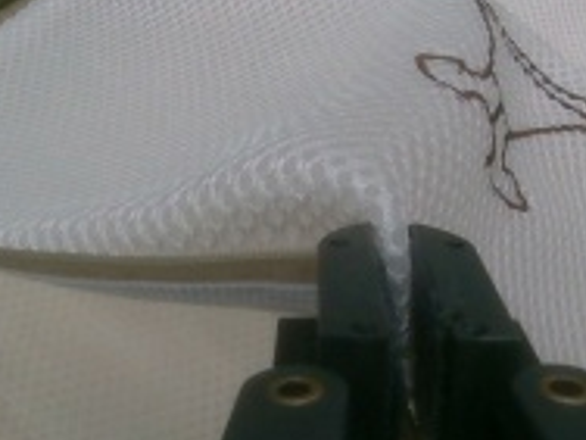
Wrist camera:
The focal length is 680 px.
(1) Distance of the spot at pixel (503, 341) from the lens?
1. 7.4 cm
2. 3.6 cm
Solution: 1
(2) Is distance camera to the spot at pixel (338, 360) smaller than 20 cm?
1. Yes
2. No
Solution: 1
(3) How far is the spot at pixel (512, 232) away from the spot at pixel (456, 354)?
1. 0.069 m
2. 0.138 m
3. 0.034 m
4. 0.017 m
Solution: 2
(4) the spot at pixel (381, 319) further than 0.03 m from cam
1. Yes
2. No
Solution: 1
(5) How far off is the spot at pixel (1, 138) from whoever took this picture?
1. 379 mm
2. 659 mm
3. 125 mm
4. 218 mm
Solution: 4
